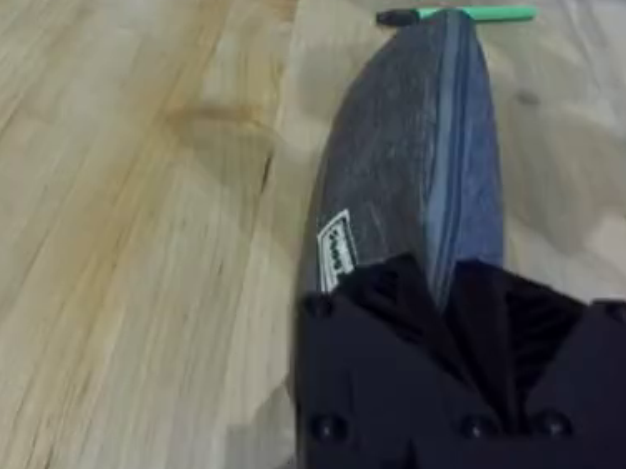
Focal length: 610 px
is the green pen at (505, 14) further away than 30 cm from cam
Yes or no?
yes
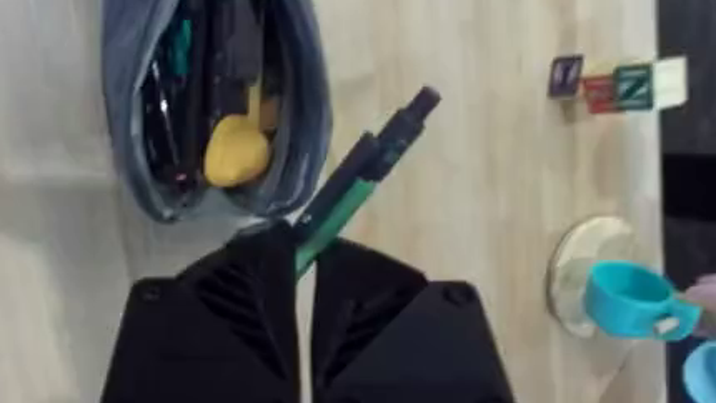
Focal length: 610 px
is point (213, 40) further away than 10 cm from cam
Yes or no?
yes
